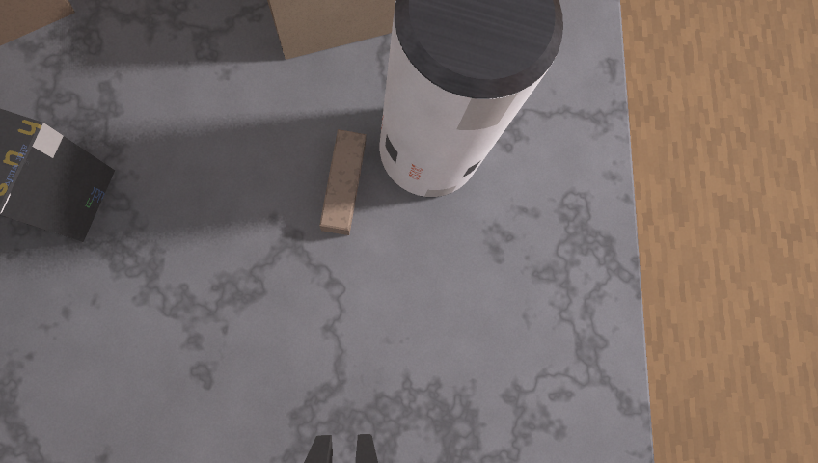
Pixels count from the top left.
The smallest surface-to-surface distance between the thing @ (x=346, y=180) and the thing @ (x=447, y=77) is 0.7 cm.
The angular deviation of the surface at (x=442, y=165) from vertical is 0°.
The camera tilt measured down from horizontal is 79°.
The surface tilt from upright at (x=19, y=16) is 0°.
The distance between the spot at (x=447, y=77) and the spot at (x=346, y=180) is 12.1 cm.
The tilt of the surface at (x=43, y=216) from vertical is 0°.
